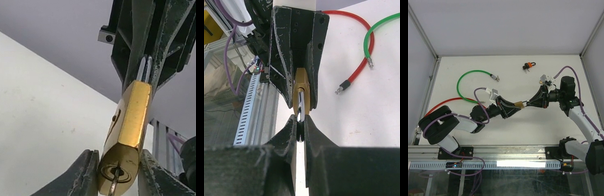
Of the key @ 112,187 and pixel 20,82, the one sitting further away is pixel 20,82.
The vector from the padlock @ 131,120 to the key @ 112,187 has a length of 3.1 centimeters.
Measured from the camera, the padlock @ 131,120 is 11.6 centimeters away.
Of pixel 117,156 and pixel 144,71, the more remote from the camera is pixel 144,71.
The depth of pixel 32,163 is 39.3 centimeters.
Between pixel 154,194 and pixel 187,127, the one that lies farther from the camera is pixel 187,127.
